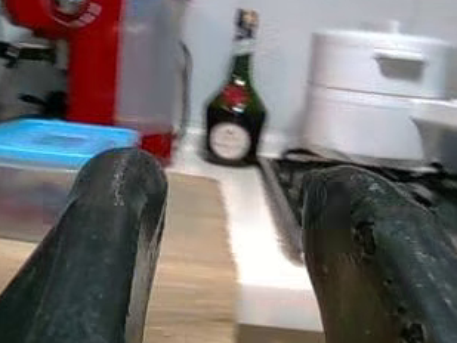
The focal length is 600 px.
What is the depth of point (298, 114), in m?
1.034
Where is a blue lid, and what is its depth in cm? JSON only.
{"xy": [55, 142], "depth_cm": 51.1}
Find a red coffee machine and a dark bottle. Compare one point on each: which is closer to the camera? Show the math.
Red coffee machine: at (114, 12), depth ≈ 81.2 cm
Dark bottle: at (235, 113), depth ≈ 91.6 cm
Comparison: 81.2 < 91.6
Closer: red coffee machine
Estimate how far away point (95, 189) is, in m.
0.081
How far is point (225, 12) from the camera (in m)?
1.023
